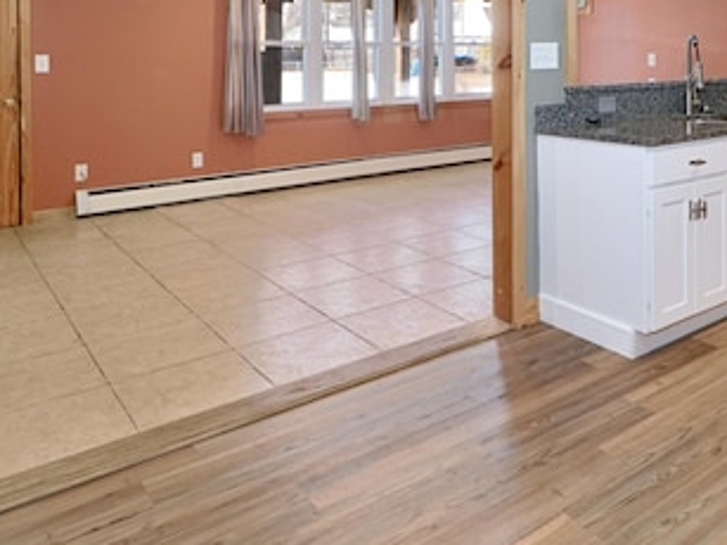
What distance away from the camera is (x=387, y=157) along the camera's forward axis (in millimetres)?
8552

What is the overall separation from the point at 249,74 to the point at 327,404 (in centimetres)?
497

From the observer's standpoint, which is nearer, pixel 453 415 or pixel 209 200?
pixel 453 415

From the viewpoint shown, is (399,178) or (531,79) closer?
(531,79)

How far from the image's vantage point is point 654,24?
7813 millimetres

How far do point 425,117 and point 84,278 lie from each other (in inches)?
186

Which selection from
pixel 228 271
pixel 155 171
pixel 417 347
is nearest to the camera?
pixel 417 347

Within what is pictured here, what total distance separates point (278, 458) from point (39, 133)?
193 inches

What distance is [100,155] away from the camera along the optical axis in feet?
22.7

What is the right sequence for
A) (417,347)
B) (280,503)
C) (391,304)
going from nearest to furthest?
(280,503), (417,347), (391,304)

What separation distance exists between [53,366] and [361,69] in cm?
539

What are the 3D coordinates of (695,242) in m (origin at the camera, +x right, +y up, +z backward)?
(1.43, 0.13, -3.31)

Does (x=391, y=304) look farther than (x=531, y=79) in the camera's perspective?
Yes

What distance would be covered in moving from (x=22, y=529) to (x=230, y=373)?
43.9 inches

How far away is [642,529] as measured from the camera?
6.83 feet

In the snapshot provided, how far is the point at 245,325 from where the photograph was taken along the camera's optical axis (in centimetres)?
395

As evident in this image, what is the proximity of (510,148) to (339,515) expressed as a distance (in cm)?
189

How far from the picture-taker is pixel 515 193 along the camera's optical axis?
3.57 metres

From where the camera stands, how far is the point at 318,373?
3.30 metres

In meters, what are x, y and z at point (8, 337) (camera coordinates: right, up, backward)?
(-1.61, -0.29, -3.95)

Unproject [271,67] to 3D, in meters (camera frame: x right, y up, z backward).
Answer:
(-0.88, 2.01, -7.90)

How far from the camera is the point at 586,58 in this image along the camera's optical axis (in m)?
8.75

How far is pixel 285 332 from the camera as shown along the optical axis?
382 centimetres
